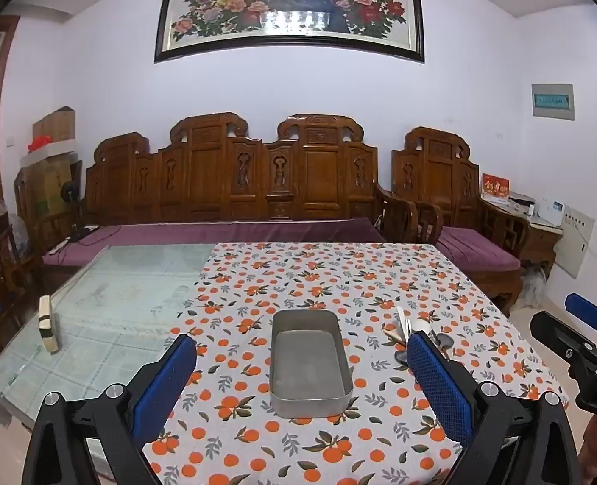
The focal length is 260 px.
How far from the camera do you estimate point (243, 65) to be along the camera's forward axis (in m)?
1.348

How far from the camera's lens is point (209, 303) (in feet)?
1.949

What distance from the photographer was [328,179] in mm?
1537

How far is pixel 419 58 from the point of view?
1.293 m

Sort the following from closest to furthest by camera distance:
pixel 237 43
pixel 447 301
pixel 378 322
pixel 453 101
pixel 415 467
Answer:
pixel 415 467 → pixel 378 322 → pixel 447 301 → pixel 237 43 → pixel 453 101

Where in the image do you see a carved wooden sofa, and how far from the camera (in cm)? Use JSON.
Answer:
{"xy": [238, 176], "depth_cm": 152.7}

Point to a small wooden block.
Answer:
(49,322)

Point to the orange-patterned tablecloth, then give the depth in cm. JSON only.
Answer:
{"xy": [344, 279], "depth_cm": 71.5}

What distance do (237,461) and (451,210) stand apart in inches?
71.10

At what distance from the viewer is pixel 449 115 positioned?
1444mm

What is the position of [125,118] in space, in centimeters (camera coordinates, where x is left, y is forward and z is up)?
(123.8, 141.7, 91.9)

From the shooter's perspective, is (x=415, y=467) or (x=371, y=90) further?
(x=371, y=90)

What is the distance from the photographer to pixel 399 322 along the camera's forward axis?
1.754 ft

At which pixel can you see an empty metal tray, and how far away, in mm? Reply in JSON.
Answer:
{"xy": [308, 361], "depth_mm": 436}

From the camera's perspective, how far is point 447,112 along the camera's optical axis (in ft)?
4.716

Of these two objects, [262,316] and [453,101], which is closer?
[262,316]

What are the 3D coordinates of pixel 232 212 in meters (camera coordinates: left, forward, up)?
(0.403, 1.547, 0.187)

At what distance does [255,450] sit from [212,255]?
0.656 meters

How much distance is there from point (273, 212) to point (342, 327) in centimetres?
111.2

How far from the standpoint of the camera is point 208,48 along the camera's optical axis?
4.192 ft

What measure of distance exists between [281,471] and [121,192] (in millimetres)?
1889
